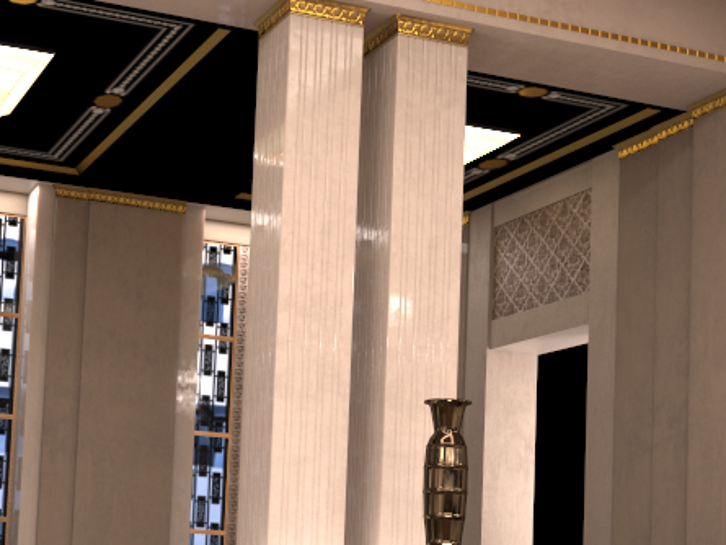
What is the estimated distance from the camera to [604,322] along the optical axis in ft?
54.0

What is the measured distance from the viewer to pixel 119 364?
18.4 meters

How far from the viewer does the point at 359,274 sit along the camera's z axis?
1321 centimetres

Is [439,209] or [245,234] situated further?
[245,234]

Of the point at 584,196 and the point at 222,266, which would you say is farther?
the point at 222,266

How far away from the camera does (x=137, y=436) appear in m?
18.3

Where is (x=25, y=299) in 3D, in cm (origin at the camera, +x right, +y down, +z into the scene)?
(-437, 32, 1842)

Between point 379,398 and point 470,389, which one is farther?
point 470,389

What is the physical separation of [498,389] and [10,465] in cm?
634

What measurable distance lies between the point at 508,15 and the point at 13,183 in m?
7.67

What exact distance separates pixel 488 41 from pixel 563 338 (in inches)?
200

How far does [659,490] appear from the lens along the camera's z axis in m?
15.1

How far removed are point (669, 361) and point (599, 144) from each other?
9.25ft

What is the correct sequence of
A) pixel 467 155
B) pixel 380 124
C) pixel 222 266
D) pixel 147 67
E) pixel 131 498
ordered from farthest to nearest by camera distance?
pixel 222 266, pixel 131 498, pixel 467 155, pixel 147 67, pixel 380 124

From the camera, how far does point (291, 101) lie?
12544 millimetres

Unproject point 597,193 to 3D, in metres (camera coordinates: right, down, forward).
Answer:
(2.61, -0.85, 16.95)

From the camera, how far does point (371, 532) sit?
1232 cm

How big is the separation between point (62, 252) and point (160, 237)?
1351 mm

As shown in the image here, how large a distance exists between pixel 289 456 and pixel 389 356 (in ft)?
4.21

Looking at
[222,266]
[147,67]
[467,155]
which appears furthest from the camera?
[222,266]

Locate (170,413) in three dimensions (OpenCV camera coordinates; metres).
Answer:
(-2.49, 1.82, 18.56)

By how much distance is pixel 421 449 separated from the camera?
41.0 ft

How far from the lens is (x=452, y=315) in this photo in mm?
12877
